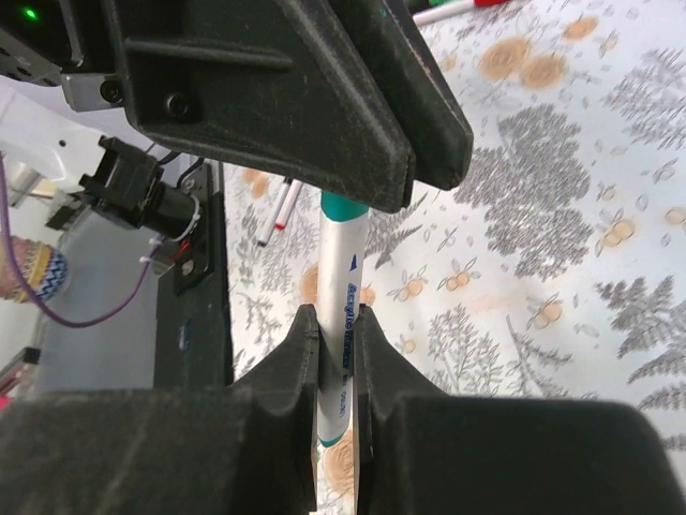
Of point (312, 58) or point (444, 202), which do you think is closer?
point (312, 58)

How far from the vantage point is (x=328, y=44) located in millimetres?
78

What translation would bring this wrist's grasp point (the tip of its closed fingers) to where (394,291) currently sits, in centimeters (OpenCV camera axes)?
(4.0, 0.2, 16.5)

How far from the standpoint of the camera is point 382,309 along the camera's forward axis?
0.32 m

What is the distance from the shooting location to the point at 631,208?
0.765ft

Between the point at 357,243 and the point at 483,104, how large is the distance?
0.27 m

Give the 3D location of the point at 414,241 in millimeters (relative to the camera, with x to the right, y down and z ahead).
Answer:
(54, -15, 320)

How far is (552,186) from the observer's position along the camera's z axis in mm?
268

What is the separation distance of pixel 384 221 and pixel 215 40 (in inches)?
10.12

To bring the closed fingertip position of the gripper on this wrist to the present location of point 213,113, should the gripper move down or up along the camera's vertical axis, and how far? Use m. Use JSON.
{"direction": "up", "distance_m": 0.058}

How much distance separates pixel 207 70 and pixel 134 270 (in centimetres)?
59.6

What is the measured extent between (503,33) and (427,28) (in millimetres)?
91

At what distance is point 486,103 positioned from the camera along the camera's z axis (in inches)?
12.87

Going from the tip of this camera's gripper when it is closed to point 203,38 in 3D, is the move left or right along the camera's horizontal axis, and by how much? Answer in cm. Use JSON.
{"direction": "left", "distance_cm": 3.3}

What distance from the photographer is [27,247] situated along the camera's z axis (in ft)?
2.42

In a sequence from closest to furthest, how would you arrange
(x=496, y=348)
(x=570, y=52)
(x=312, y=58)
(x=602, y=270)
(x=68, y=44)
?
(x=312, y=58)
(x=68, y=44)
(x=602, y=270)
(x=496, y=348)
(x=570, y=52)

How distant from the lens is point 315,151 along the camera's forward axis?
0.295 feet

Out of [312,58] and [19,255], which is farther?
[19,255]

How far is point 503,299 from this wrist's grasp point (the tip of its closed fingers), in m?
0.15

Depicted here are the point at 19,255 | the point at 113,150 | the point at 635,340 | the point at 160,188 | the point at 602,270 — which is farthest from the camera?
the point at 19,255

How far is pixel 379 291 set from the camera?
12.70 inches

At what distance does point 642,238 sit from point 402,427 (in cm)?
24.7

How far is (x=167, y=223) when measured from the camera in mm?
517

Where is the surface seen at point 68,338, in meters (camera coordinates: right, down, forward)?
(-0.462, 0.128, 0.699)

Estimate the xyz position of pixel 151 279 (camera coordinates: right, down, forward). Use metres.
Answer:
(-0.266, 0.024, 0.582)

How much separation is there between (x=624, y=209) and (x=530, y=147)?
0.08m

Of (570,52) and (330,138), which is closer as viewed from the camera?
(330,138)
